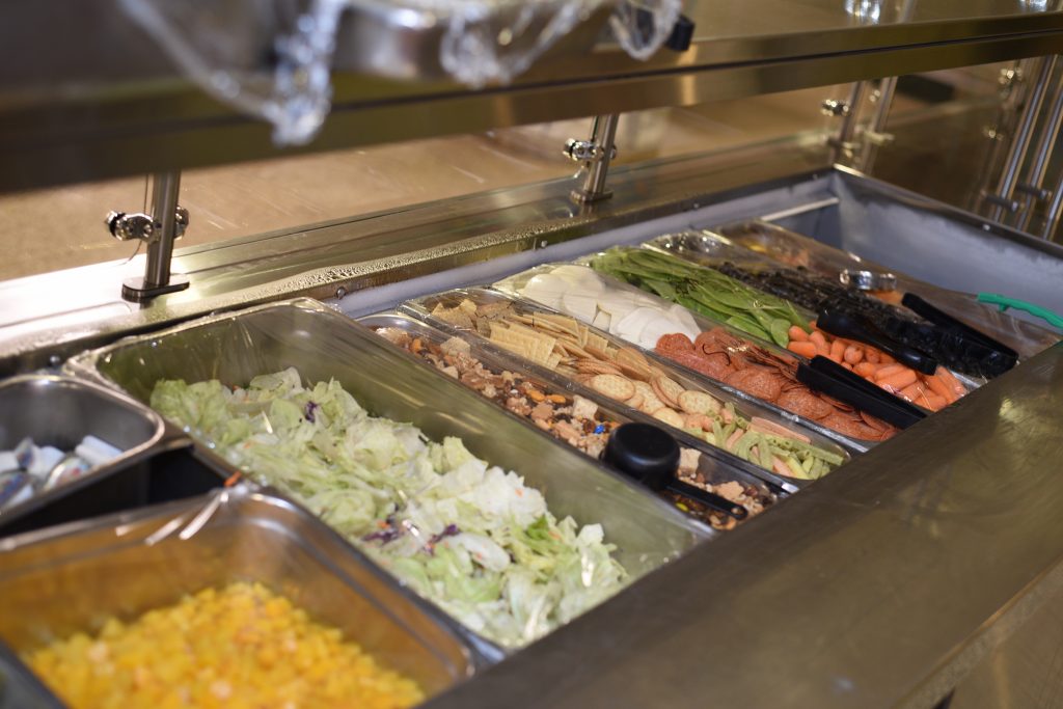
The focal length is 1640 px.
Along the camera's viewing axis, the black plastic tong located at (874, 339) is 1.864 metres out.
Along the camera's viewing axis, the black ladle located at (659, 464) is 1.446 metres out.
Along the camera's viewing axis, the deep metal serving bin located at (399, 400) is 1.549 metres out.
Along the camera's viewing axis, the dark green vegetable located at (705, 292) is 1.902 metres out.
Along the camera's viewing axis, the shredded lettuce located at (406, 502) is 1.442 metres out.
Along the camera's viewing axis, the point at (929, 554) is 1.378 metres out.
